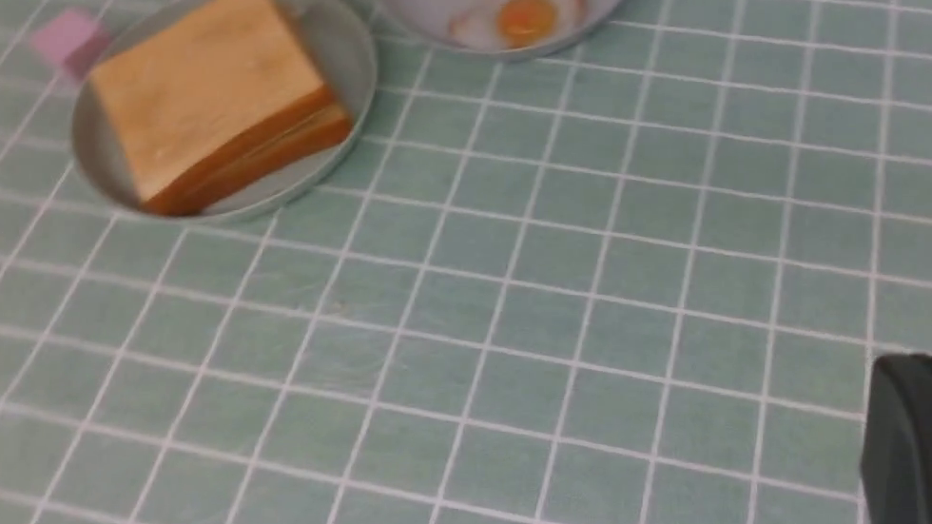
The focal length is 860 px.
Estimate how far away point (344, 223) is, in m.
0.499
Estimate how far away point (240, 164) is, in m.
0.496
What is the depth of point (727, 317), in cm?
45.2
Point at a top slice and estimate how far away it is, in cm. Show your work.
Position in the image: (213, 87)
Endpoints: (121, 145), (298, 39)
Apparent size = sqrt((298 - 121)^2 + (145 - 39)^2) = 206 px
Actual size: about 11.6 cm
Distance from the camera = focal length * actual size / apparent size = 860 * 11.6 / 206 = 48.4 cm
